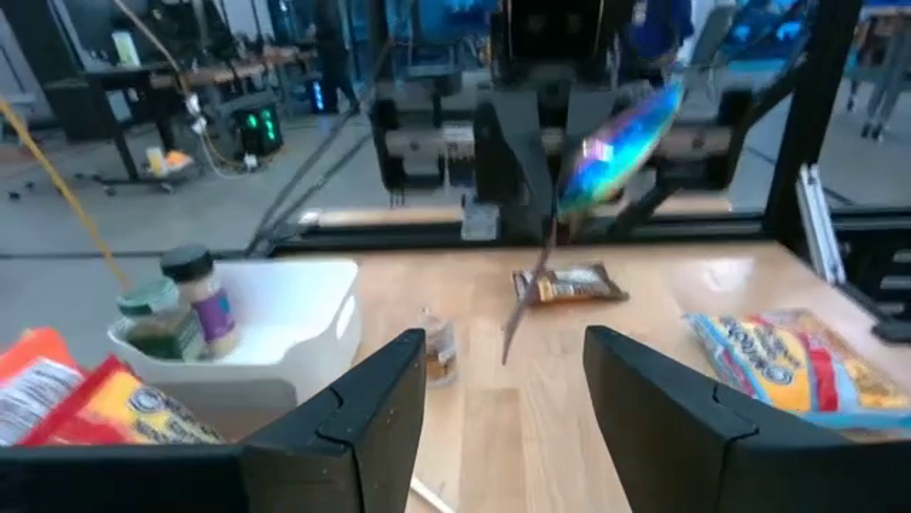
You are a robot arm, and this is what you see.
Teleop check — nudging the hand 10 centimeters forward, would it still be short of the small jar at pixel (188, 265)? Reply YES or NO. YES
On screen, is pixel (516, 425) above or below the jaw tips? below
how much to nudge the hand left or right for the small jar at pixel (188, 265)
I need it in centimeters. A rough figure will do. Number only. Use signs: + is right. -26
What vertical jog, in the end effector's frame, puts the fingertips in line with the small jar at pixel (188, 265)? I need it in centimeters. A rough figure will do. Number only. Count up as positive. -9
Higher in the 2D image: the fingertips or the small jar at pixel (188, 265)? the small jar at pixel (188, 265)
